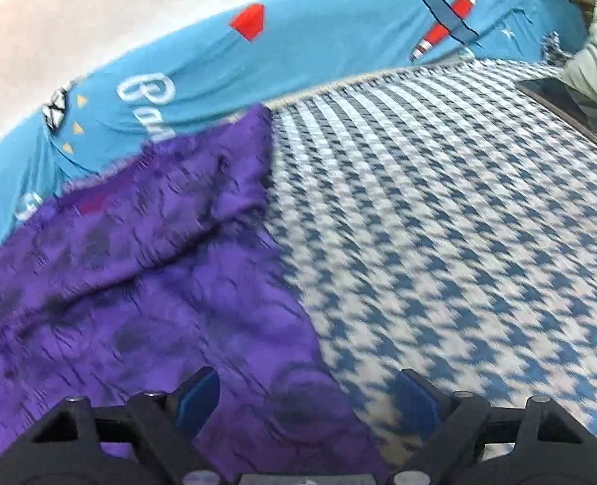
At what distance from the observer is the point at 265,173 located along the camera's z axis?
31.3 centimetres

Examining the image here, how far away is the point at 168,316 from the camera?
9.86 inches

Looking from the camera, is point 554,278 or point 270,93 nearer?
point 554,278

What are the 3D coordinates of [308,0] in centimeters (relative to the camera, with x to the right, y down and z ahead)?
(1.2, -36.1, 44.3)

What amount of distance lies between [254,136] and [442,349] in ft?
0.855

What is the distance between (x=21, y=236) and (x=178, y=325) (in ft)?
1.303

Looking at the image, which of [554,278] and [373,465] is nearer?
[373,465]

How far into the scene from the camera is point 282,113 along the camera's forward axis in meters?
0.466

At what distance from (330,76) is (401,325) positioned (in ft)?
1.352

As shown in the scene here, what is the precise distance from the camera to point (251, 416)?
0.563 feet

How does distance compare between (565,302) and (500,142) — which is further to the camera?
(500,142)

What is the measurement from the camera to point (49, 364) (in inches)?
9.89

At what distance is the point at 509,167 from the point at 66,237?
46.1 cm

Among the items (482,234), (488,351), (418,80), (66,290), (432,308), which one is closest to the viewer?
(488,351)

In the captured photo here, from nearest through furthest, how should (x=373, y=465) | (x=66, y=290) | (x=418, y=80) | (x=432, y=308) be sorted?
(x=373, y=465) → (x=432, y=308) → (x=66, y=290) → (x=418, y=80)

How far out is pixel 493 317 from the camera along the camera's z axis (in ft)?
0.581

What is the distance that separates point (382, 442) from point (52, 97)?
0.652 metres

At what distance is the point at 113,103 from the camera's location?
0.462 meters

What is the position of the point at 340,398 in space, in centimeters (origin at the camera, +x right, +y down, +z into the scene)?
(2.0, 7.3, 15.7)

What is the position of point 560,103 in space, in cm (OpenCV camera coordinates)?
(29.7, -17.3, 31.1)

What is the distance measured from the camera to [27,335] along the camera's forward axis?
29.3cm

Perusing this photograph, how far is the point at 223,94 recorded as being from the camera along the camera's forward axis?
480 mm

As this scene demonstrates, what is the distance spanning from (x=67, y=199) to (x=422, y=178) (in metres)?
0.474
